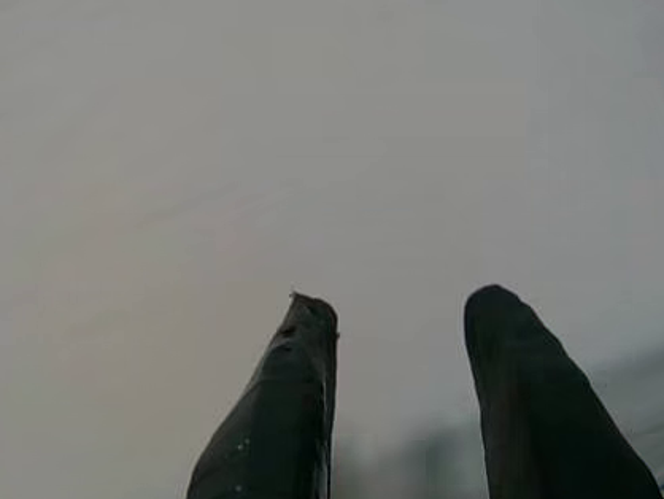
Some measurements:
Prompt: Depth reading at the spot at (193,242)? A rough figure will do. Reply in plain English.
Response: It's 28 cm away.

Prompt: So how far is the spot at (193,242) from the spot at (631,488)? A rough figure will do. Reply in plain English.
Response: I'd say 23 cm.

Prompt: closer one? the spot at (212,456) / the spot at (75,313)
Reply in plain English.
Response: Going with the spot at (212,456).

